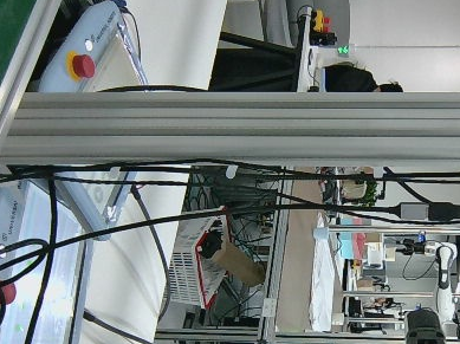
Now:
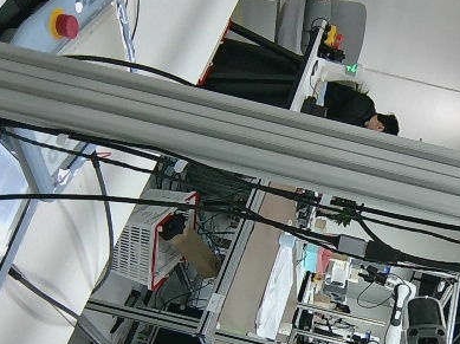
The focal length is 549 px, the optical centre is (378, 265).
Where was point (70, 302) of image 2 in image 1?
[141, 332]
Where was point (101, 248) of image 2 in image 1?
[156, 275]
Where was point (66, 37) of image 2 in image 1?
[85, 77]
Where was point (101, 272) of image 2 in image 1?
[162, 297]
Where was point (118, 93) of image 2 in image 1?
[157, 115]
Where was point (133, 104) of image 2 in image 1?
[173, 122]
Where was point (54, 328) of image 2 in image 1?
out of view
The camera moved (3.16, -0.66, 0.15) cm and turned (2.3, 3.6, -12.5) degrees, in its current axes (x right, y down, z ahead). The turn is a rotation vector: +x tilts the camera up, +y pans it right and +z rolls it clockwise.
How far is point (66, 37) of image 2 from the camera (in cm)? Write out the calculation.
Same point in image 1: (85, 77)
Lens distortion: small
With the camera's turn undone = (85, 77) rotated by (-2.3, -3.6, 12.5) degrees = (91, 32)
Shift in x = 91 - 66 = 25 px
Pixels from centre = 91 - 378 = -287 px
Depth = (focal length * move right - pixels from centre * move ahead) / shift = (549 * 3.16 - (-287) * 0.15) / 25 = (1734.84 - (-43.05)) / 25 = 1777.89 / 25 = 71.1 cm
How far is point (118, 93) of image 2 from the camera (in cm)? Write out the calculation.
Same point in image 1: (157, 115)
Lens distortion: small
With the camera's turn undone = (157, 115) rotated by (-2.3, -3.6, 12.5) degrees = (155, 86)
Shift in x = 155 - 118 = 37 px
Pixels from centre = 155 - 378 = -223 px
Depth = (focal length * move right - pixels from centre * move ahead) / shift = (549 * 3.16 - (-223) * 0.15) / 37 = (1734.84 - (-33.45)) / 37 = 1768.29 / 37 = 47.8 cm
